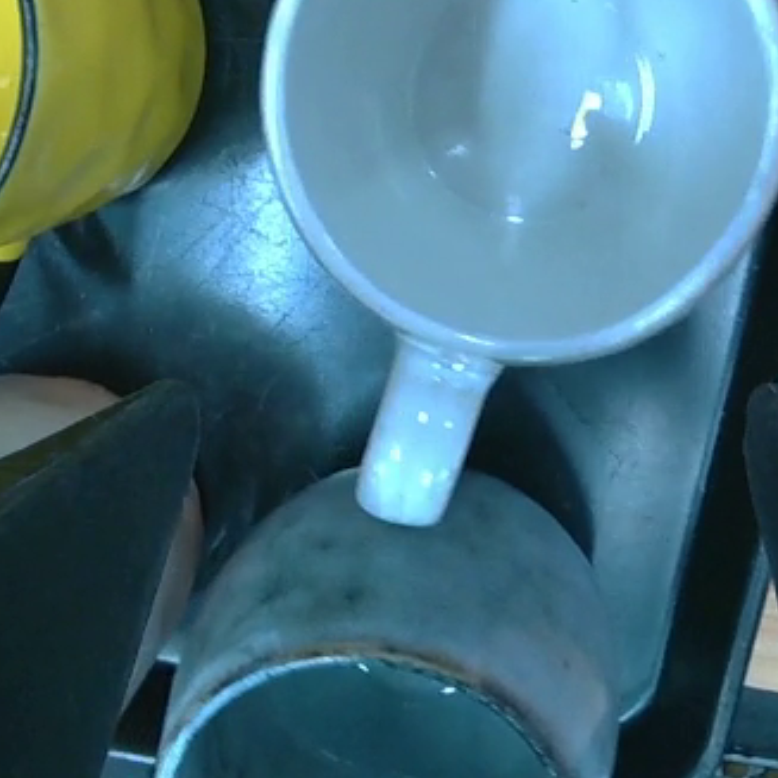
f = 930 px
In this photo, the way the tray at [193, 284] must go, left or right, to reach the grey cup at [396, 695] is right.
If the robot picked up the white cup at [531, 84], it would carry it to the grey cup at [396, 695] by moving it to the left in the frame.
